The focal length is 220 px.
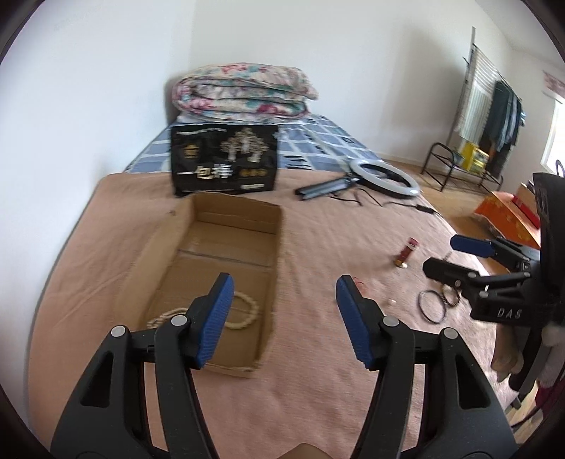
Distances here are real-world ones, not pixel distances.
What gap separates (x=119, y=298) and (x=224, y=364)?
5.44 inches

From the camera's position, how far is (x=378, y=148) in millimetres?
1803

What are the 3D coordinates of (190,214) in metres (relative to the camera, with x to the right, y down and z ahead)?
(-0.162, -0.014, 0.356)

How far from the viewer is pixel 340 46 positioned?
1180 mm

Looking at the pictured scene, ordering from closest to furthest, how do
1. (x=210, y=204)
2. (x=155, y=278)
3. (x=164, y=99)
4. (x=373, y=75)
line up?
(x=155, y=278), (x=210, y=204), (x=164, y=99), (x=373, y=75)

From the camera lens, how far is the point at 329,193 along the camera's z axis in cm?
53.0

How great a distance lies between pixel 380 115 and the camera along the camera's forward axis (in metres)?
1.590

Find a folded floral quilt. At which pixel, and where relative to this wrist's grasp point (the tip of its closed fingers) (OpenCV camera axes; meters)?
[244, 94], offset (-0.195, -0.674, 0.806)

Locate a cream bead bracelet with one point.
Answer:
(247,311)

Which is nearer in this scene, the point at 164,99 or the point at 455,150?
the point at 164,99

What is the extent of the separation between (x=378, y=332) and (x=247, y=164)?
0.425 meters

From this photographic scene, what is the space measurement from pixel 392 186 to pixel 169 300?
594mm

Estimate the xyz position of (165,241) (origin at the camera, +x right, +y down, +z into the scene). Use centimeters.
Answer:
(-17.3, 2.7, 28.7)

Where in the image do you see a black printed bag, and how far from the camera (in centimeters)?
[224, 162], 42.9 centimeters

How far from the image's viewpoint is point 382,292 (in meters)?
0.312

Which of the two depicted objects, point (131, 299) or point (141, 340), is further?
point (131, 299)

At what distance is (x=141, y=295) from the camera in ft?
0.726

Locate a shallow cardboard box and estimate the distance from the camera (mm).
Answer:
[184,247], 323 mm

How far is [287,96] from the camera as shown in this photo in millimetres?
979

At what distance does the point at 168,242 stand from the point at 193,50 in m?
1.464

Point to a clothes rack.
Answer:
(487, 120)

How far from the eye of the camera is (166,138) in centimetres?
77.4
